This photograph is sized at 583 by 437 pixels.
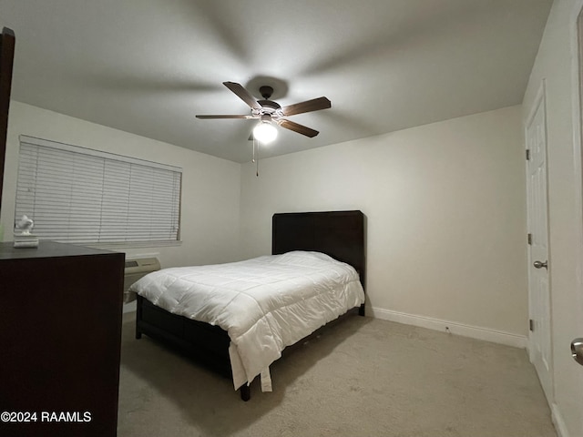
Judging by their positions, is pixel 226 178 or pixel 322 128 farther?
pixel 226 178

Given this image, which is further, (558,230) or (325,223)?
(325,223)

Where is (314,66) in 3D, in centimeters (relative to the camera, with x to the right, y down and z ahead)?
(18, -121, 208)

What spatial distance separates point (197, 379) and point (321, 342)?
122 cm

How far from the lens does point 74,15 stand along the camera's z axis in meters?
1.63

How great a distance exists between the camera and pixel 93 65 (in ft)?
6.88

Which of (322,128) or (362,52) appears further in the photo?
(322,128)

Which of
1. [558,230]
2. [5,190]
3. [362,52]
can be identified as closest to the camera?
[558,230]

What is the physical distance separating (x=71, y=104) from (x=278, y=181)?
9.18ft

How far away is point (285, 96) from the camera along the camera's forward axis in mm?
2559

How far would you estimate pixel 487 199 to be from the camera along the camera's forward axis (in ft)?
9.13

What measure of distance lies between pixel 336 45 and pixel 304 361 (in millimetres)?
2501

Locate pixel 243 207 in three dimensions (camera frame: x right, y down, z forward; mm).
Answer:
(-914, -218, 5016)

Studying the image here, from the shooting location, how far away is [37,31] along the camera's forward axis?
5.74 ft

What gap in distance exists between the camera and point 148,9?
1.59m

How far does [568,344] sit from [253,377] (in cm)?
172

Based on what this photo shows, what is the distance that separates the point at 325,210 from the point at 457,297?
1961 mm

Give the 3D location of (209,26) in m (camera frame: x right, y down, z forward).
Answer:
(-0.54, -1.25, 1.71)

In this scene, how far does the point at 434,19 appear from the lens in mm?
1625

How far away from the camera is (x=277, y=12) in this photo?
1.58 meters

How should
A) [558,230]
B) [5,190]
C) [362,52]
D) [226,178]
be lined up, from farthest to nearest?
[226,178] → [5,190] → [362,52] → [558,230]

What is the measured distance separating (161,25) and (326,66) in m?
1.19

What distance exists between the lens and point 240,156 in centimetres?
456
